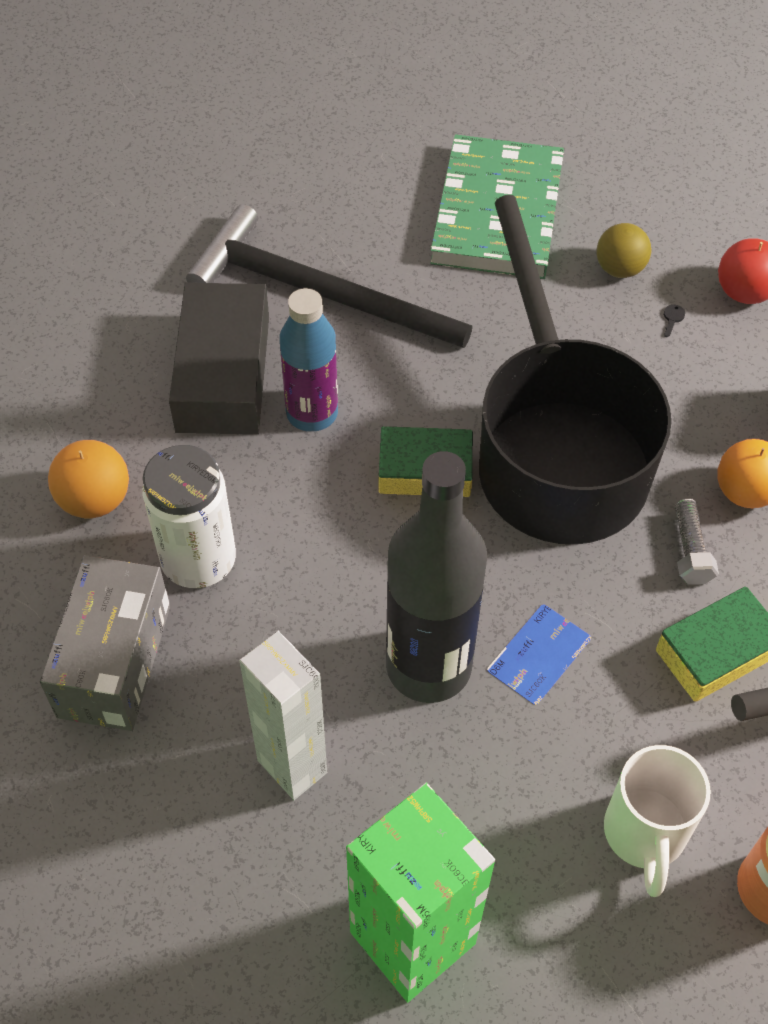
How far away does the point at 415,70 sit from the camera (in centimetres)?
162.5

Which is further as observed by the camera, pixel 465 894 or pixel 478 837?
pixel 478 837

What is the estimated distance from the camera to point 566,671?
1.197 m

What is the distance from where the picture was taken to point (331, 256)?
4.796 ft

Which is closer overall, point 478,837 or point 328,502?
point 478,837

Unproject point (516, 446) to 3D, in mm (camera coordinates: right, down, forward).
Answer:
(128, -63, 1323)

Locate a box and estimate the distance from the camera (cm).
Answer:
[106,643], 112.8 cm

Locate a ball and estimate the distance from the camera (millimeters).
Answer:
[623, 250], 1403 millimeters

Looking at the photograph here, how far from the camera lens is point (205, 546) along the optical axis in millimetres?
1180

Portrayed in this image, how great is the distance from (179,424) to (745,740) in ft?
1.965

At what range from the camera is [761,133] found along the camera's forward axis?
1570mm

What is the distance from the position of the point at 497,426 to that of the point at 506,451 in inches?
1.16

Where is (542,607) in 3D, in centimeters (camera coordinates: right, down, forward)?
(14.3, 8.6, 123.1)

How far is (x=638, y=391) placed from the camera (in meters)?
1.285

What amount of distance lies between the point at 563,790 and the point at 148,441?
52.0 cm

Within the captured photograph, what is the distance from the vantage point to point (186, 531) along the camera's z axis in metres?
1.152

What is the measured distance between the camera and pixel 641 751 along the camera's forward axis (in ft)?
3.480

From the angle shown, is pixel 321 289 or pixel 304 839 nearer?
pixel 304 839

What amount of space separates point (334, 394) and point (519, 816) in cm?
43.8
